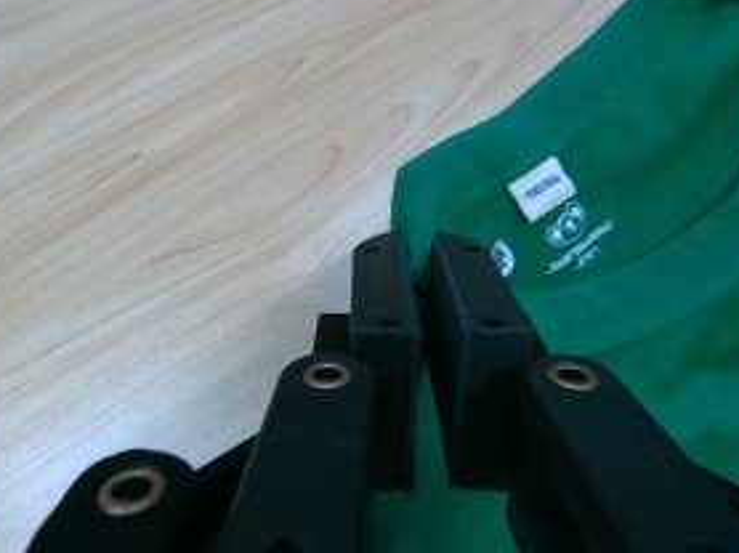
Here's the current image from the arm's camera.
I need the width of the small white label. I need it in centimetres. Use a full sentence.
Measured across, the small white label comes to 1.4 cm.

please estimate depth for the small white label
I need it in centimetres. Use a full sentence.
From the lens, the small white label is about 14.7 cm away.

